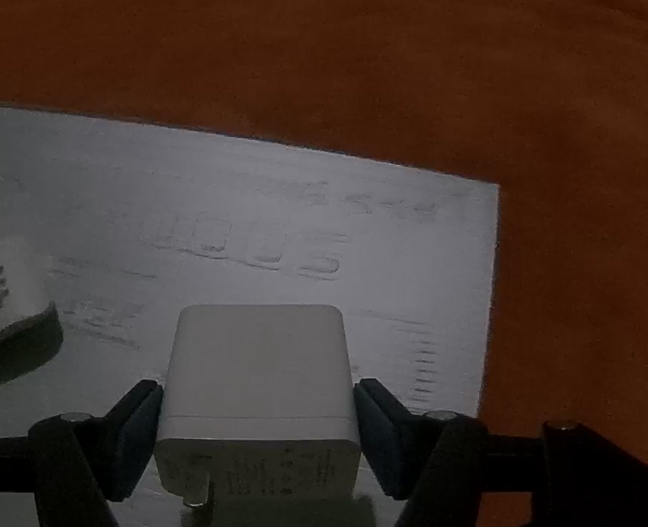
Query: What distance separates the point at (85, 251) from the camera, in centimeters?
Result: ~25.2 cm.
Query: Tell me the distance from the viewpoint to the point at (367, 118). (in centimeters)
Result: ~32.8 cm.
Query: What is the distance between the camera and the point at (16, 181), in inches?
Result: ~10.8 in.
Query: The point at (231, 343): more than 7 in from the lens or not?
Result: Nope.
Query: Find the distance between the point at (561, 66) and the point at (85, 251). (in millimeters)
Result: ~323 mm.
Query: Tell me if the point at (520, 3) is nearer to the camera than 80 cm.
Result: Yep.
